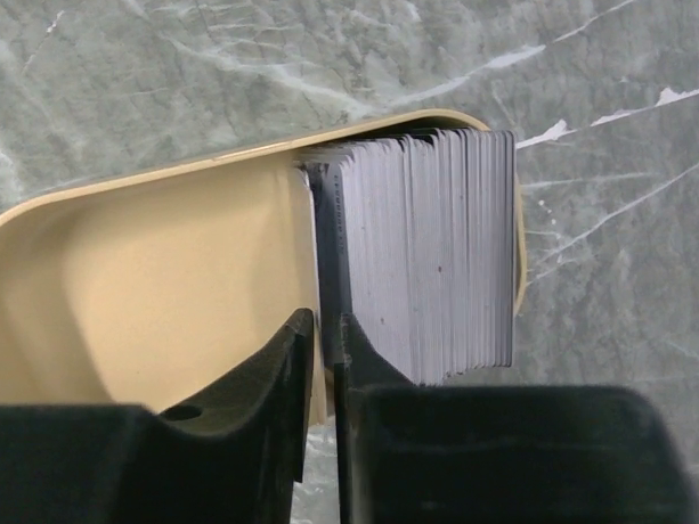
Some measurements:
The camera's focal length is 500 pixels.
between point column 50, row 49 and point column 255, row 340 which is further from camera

Point column 255, row 340 lies farther out.

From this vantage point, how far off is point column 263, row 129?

Estimated at 19.3 cm.

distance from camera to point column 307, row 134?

Point column 307, row 134 sits about 19.8 cm away.

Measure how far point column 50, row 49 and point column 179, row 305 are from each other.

Roughly 10.0 cm in a straight line.

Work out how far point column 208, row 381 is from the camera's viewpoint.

Roughly 20.4 cm.

